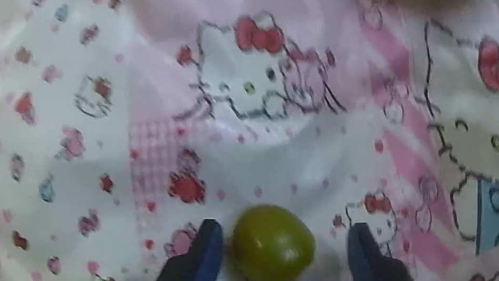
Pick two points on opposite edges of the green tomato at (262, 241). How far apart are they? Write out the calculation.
True size ≈ 3.2 cm
Edge pixels: (239, 217), (298, 277)
Apparent size = sqrt((298 - 239)^2 + (277 - 217)^2) = 84 px
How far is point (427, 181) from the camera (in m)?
0.152
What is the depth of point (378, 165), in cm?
15.1
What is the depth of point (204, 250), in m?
0.098
